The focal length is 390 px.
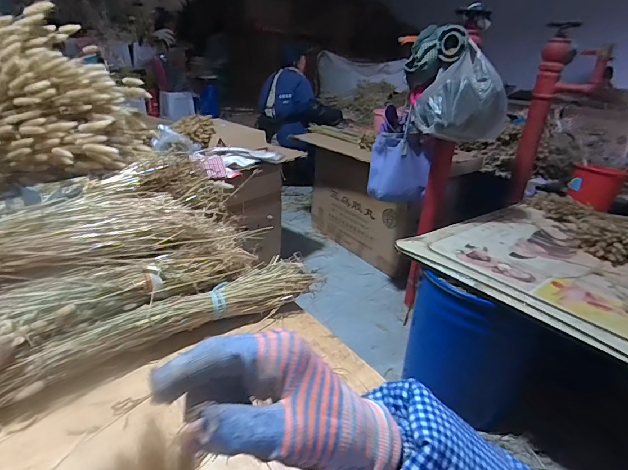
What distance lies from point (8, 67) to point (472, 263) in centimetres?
119.6

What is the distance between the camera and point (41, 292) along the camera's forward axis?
58.0cm

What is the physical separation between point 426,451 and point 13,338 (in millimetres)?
548

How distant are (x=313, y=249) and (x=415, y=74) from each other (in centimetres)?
116.5

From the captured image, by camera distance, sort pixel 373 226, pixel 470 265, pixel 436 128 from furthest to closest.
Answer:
pixel 373 226 > pixel 436 128 > pixel 470 265

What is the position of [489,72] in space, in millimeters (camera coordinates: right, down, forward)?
(572, -532, 1289)

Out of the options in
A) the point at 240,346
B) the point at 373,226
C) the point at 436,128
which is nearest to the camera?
the point at 240,346

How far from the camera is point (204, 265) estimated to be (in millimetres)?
757

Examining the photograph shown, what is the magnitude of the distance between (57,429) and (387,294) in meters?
1.552

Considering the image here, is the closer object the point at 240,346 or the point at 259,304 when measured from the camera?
the point at 240,346

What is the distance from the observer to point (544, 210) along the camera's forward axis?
5.381ft

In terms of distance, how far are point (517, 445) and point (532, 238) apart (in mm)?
679

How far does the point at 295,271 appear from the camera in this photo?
32.04 inches

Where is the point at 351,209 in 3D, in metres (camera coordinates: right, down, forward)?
(0.209, -0.140, 2.207)

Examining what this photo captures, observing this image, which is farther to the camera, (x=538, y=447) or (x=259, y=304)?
(x=538, y=447)

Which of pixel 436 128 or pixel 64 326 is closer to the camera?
pixel 64 326

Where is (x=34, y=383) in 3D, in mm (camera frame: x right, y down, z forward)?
(-377, 200, 532)

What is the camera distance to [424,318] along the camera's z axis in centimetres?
123.2

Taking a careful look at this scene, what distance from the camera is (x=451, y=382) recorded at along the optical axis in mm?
1279

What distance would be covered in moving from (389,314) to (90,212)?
132.8 centimetres

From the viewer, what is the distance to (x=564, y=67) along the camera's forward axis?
5.418 ft

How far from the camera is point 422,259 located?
1.159m

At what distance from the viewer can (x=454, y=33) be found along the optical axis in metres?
1.340
